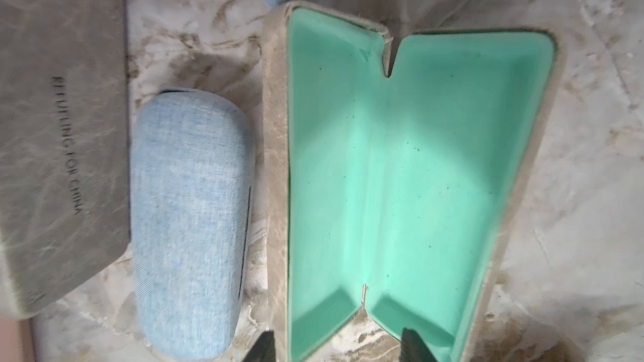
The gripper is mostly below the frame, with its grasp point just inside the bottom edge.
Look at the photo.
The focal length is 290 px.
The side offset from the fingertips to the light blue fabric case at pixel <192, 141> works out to 7 centimetres to the left.
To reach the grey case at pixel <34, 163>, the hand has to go left.
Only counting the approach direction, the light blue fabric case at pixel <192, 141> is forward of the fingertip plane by 7 centimetres.
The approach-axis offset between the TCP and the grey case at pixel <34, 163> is 5 centimetres.
